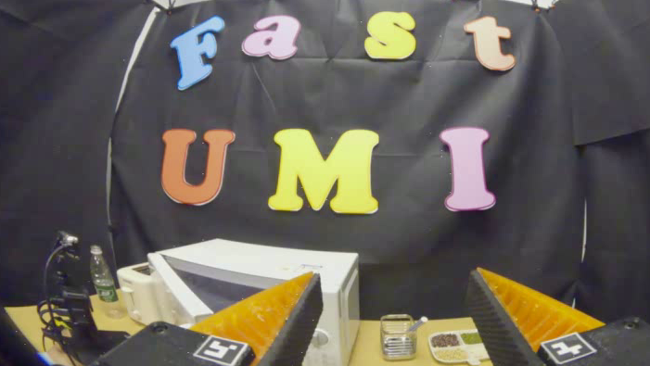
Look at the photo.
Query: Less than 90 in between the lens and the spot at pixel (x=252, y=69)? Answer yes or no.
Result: Yes
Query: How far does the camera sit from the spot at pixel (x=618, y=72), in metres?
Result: 0.507 m
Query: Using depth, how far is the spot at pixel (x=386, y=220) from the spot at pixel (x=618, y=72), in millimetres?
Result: 949 mm
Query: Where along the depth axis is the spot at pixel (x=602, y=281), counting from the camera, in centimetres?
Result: 57.5 cm
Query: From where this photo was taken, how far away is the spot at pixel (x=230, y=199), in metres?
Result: 0.959 m
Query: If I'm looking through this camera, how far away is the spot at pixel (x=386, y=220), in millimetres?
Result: 883 mm
